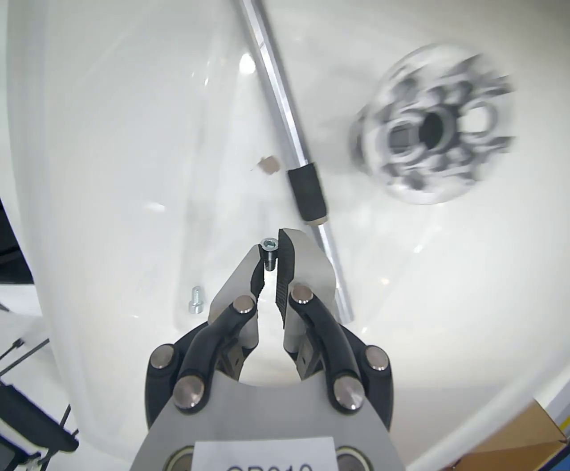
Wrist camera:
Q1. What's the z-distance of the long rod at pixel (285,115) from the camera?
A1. 135 mm.

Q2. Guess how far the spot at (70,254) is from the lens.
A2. 185 mm.

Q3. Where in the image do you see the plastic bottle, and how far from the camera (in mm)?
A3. I don't see a plastic bottle.

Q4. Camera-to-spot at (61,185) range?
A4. 161 mm.

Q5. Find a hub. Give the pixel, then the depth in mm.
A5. (433,133), 74 mm

